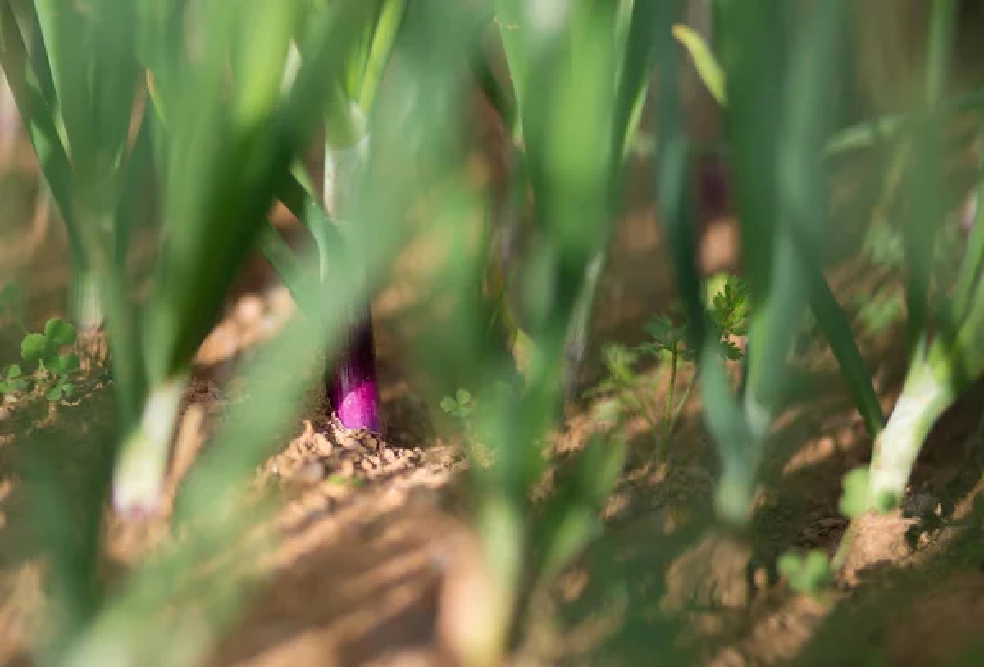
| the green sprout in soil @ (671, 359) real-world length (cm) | 6.0 |
